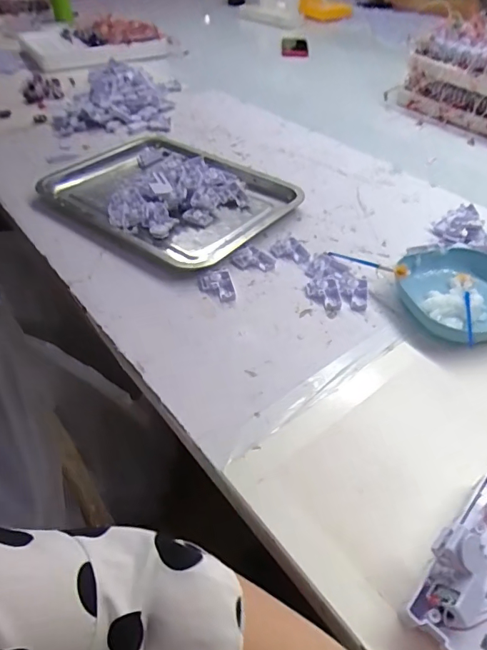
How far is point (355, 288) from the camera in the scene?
1.805 ft

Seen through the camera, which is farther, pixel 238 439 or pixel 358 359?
pixel 358 359

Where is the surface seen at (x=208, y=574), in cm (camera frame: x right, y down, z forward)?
(-2.1, 14.9, 27.6)

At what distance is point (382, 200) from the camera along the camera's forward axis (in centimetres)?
71.5

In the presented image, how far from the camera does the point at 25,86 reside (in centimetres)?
107.1

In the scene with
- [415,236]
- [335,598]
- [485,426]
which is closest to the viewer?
[335,598]

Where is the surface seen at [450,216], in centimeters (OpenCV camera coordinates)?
(29.8, -15.7, 66.7)

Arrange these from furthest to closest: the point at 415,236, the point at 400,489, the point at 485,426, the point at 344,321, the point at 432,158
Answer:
the point at 432,158
the point at 415,236
the point at 344,321
the point at 485,426
the point at 400,489

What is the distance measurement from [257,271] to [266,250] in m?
0.041

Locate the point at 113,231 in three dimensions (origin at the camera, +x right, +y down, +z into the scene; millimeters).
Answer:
(-174, -125, 618)

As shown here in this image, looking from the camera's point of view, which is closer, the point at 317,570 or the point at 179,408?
the point at 317,570

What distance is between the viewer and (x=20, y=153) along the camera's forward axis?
781 mm

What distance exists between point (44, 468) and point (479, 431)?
63.2cm

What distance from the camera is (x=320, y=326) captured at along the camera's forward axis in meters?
0.512

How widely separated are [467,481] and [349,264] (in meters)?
0.288

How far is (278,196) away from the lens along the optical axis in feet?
2.298

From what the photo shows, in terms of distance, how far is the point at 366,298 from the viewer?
541 mm

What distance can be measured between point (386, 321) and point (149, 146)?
53.3 centimetres

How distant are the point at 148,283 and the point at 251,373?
0.624 ft

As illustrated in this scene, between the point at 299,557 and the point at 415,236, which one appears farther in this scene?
the point at 415,236

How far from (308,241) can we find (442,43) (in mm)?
599

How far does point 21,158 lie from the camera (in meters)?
0.772

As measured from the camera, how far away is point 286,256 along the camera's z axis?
1.964 feet
